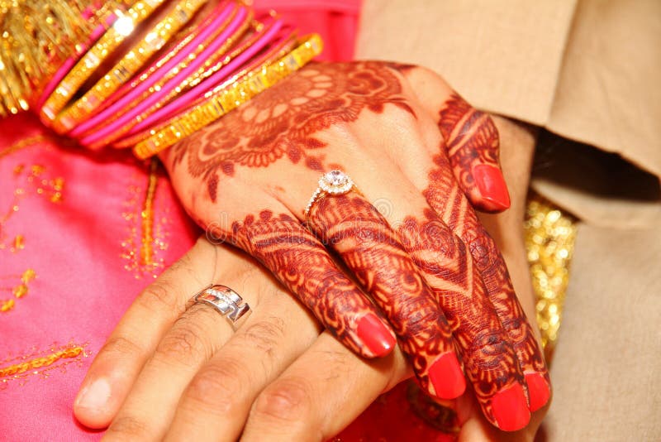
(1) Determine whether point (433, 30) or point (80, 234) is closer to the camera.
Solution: The closer one is point (80, 234).
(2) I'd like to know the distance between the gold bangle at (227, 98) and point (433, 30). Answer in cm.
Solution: Close to 8.8cm.
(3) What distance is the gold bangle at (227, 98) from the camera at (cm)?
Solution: Close to 27.1cm.
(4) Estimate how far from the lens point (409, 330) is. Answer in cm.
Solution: Its depth is about 21.8cm.
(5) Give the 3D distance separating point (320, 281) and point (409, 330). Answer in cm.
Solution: That's roughly 2.6cm.
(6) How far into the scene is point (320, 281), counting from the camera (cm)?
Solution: 22.4cm, roughly.
